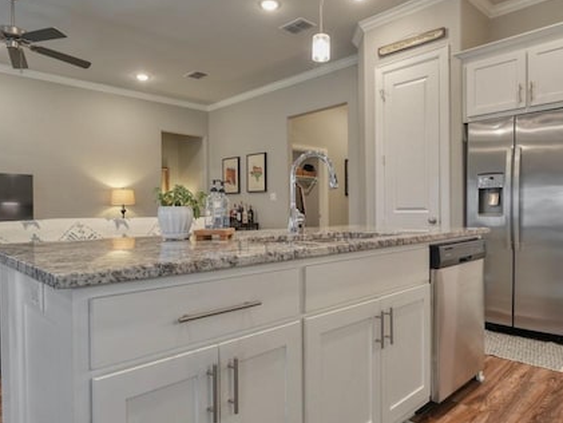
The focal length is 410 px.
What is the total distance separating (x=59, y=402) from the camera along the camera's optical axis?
95cm

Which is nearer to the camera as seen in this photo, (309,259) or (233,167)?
(309,259)

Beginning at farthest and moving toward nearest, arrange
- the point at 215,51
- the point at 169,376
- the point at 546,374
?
1. the point at 215,51
2. the point at 546,374
3. the point at 169,376

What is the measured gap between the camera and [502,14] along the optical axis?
3.74 metres

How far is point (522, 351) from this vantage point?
279cm

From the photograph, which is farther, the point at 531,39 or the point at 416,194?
the point at 416,194

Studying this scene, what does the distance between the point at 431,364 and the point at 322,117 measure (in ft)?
18.1

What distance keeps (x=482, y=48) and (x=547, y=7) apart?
87 cm

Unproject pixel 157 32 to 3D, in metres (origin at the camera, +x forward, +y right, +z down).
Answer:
(4.47, -1.30, -1.88)

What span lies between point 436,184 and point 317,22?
2053 millimetres

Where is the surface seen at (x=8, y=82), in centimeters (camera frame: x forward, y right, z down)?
(553, -347, -165)

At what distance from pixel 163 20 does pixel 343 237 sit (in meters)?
3.24

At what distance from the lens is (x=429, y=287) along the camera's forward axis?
6.20ft

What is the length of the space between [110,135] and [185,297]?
5.92m

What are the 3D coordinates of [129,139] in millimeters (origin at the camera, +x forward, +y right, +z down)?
(6513, -2324, -1097)

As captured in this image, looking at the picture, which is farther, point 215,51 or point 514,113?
point 215,51

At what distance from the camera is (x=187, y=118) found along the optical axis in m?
7.15

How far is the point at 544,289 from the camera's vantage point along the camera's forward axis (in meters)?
2.96

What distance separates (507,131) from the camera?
3138 mm

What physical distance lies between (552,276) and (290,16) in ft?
10.7

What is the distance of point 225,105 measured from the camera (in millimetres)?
7057

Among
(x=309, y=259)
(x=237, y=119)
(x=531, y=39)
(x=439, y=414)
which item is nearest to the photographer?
(x=309, y=259)

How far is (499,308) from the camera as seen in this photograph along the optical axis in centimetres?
321
